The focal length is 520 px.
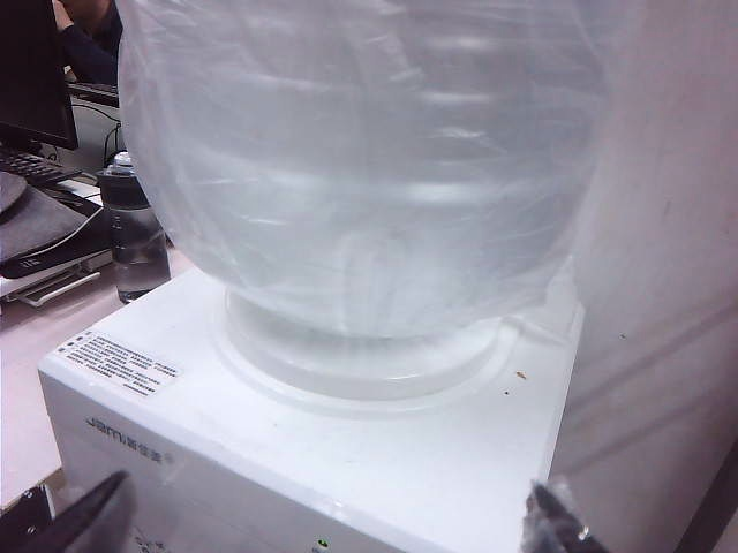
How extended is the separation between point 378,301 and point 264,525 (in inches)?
4.80

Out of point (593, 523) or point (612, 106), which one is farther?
point (593, 523)

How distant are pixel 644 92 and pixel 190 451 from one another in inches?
14.30

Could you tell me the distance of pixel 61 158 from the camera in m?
1.013

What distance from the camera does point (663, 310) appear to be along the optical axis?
16.66 inches

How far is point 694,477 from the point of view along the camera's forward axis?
1.558 ft

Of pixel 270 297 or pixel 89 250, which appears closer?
pixel 270 297

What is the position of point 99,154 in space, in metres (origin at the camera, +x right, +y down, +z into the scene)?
(-0.519, -0.226, 0.992)

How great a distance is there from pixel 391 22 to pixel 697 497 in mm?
507

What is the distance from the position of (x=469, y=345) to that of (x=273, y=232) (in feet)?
0.574

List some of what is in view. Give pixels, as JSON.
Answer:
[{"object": "big clear bottle", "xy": [356, 160]}, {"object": "dark grey bottle", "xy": [137, 229]}]

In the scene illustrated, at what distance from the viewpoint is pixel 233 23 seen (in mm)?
193

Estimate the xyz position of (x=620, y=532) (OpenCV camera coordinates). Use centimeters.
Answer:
(25.1, 26.5, 53.9)

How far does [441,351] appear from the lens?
0.342m

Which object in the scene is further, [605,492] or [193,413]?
[605,492]

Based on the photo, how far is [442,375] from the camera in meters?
0.323

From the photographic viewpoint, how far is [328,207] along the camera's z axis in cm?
22.7

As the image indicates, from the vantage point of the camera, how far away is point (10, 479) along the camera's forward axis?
18.27 inches
